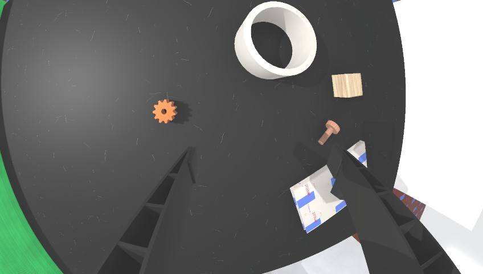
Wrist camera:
Q1. How far are the pincers' tips from the bolt? Tell me briefly.
A1. Distance from the fingertips to the bolt: 192 mm.

Q2. Would the roll of tape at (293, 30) remain out ahead of the end effector after it moves 80 mm forward?
A2. Yes

Q3. Am I, at my fingertips, closer than 100 mm to the book?
A3. No

Q4. I need the approach-axis distance from the fingertips to point (66, 140). Answer in a sentence.
A4. Along the gripper's pointing direction, point (66, 140) lies ahead of the fingertips by 63 mm.

Q5. Point (287, 242) — how far ahead of the fingertips along the approach axis? Answer in a sentence.
A5. Point (287, 242) lies ahead of the gripper tips, along the gripper axis, by 65 mm.

Q6. Based on this wrist cam shot, is the roll of tape left of where the TCP is now?
A6. No

Q7. Give me the side offset to the cube at (347, 85), measured from the fingertips. Answer in a sentence.
A7. The side-to-side move that centers the gripper on the cube at (347, 85) is 139 mm to the right.

